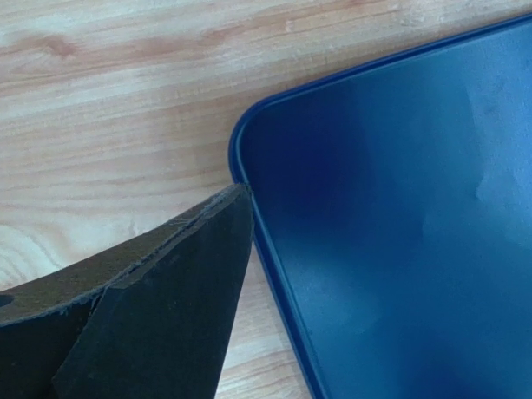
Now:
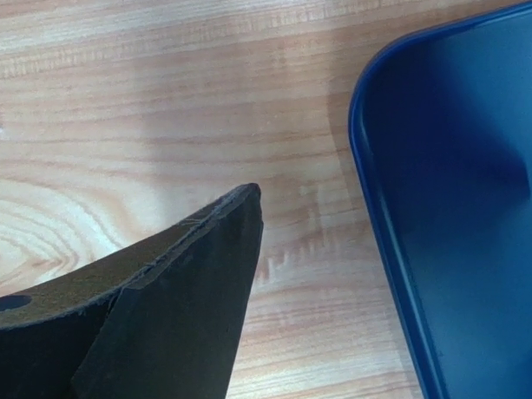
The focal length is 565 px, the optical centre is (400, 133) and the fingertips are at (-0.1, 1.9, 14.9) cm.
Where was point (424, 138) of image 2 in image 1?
[283, 169]
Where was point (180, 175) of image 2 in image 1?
[109, 208]
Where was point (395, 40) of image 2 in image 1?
[255, 103]
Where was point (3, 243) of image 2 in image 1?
out of view
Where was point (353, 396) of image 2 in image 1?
[247, 376]
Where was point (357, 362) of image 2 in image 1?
[248, 346]
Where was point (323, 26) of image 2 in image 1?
[209, 96]
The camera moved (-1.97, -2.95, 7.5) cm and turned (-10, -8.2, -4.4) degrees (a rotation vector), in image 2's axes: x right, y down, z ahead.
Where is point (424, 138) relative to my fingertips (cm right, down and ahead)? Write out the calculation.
In image 1: (283, 169)
Lens distortion: small
Corrected for the turn = (283, 169) rotated by (10, 8.2, 4.4) degrees = (367, 64)
Parallax in y = 64 - 138 = -74 px
Pixels from centre = 64 - 133 = -69 px
Depth = (focal length · move down - pixels from centre · move ahead) / parallax = (565 · (-2.95) - (-69) · 7.5) / (-74) = (-1666.75 - (-517.5)) / (-74) = -1149.25 / (-74) = 15.5 cm
Right of the camera = (x - centre x) · depth / focal length = (424 - 400) · 15.5 / 565 = 0.7 cm
Down from the camera = (y - centre y) · depth / focal length = (138 - 133) · 15.5 / 565 = 0.1 cm
From the fingertips = (right, down, depth) - fingertips = (0.7, 0.1, 15.5) - (-0.1, 1.9, 14.9) = (0.8, -1.8, 0.6) cm
Is that point where the fingertips would close? no
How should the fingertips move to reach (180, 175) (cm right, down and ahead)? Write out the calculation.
In image 1: (109, 208)
Lens distortion: small
Corrected for the turn = (109, 208) rotated by (10, 8.2, 4.4) degrees = (205, 89)
Parallax in y = 89 - 175 = -86 px
Pixels from centre = 89 - 133 = -44 px
Depth = (focal length · move down - pixels from centre · move ahead) / parallax = (565 · (-2.95) - (-44) · 7.5) / (-86) = (-1666.75 - (-330)) / (-86) = -1336.75 / (-86) = 15.5 cm
Right of the camera = (x - centre x) · depth / focal length = (180 - 400) · 15.5 / 565 = -6.0 cm
Down from the camera = (y - centre y) · depth / focal length = (175 - 133) · 15.5 / 565 = 1.2 cm
From the fingertips = (right, down, depth) - fingertips = (-6.0, 1.2, 15.5) - (-0.1, 1.9, 14.9) = (-5.9, -0.7, 0.6) cm
Is that point where the fingertips would close? no
